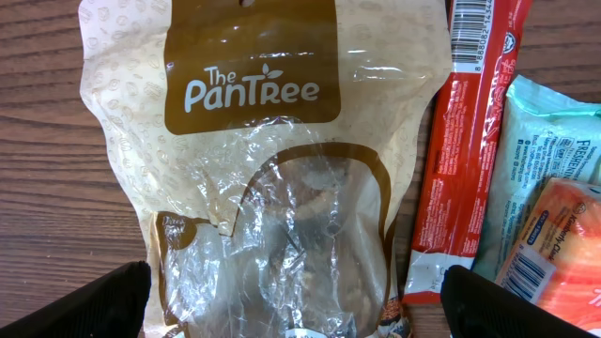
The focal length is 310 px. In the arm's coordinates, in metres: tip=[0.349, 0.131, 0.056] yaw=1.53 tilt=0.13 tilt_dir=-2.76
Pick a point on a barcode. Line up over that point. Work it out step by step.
Barcode: pixel (479, 29)
Where the gripper would land: (302, 229)
Gap right in the picture ≈ 0.067 m
Gap up in the picture ≈ 0.079 m
Picture right, in the arm's axes = (cos(yaw), sin(yaw)) = (cos(1.53), sin(1.53)) = (0.041, 0.999)
Picture up, in the arm's axes = (-sin(yaw), cos(yaw)) = (-0.999, 0.041)
Move = gap right × picture right + gap up × picture up = 0.067 × (0.041, 0.999) + 0.079 × (-0.999, 0.041) = (-0.076, 0.070) m
Target = tip + move = (0.349, 0.131) + (-0.076, 0.070) = (0.273, 0.201) m
Length of the move = √((-0.076)² + 0.070²) = 0.103 m
Already lined up (within 0.02 m)? 0.103 ≥ 0.02, so no
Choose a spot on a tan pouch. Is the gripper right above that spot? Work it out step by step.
Tan pouch: pixel (254, 141)
Where the gripper would land: (302, 229)
Gap right in the picture ≈ -0.018 m
Gap up in the picture ≈ 0.036 m
Picture right, in the arm's axes = (cos(yaw), sin(yaw)) = (cos(1.53), sin(1.53)) = (0.041, 0.999)
Picture up, in the arm's axes = (-sin(yaw), cos(yaw)) = (-0.999, 0.041)
Move = gap right × picture right + gap up × picture up = -0.018 × (0.041, 0.999) + 0.036 × (-0.999, 0.041) = (-0.037, -0.017) m
Target = tip + move = (0.349, 0.131) + (-0.037, -0.017) = (0.312, 0.114) m
Length of the move = √((-0.037)² + (-0.017)²) = 0.041 m
Lined up (within 0.02 m)? 0.041 ≥ 0.02, so no
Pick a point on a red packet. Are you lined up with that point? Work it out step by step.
Red packet: pixel (460, 151)
Where the gripper would land: (302, 229)
Gap right in the picture ≈ 0.067 m
Gap up in the picture ≈ 0.030 m
Picture right, in the arm's axes = (cos(yaw), sin(yaw)) = (cos(1.53), sin(1.53)) = (0.041, 0.999)
Picture up, in the arm's axes = (-sin(yaw), cos(yaw)) = (-0.999, 0.041)
Move = gap right × picture right + gap up × picture up = 0.067 × (0.041, 0.999) + 0.030 × (-0.999, 0.041) = (-0.027, 0.068) m
Target = tip + move = (0.349, 0.131) + (-0.027, 0.068) = (0.322, 0.199) m
Length of the move = √((-0.027)² + 0.068²) = 0.073 m
Lined up (within 0.02 m)? 0.073 ≥ 0.02, so no
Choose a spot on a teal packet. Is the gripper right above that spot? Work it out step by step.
Teal packet: pixel (522, 155)
Where the gripper would land: (302, 229)
Gap right in the picture ≈ 0.084 m
Gap up in the picture ≈ 0.032 m
Picture right, in the arm's axes = (cos(yaw), sin(yaw)) = (cos(1.53), sin(1.53)) = (0.041, 0.999)
Picture up, in the arm's axes = (-sin(yaw), cos(yaw)) = (-0.999, 0.041)
Move = gap right × picture right + gap up × picture up = 0.084 × (0.041, 0.999) + 0.032 × (-0.999, 0.041) = (-0.029, 0.085) m
Target = tip + move = (0.349, 0.131) + (-0.029, 0.085) = (0.320, 0.216) m
Length of the move = √((-0.029)² + 0.085²) = 0.090 m
Lined up (within 0.02 m)? 0.090 ≥ 0.02, so no
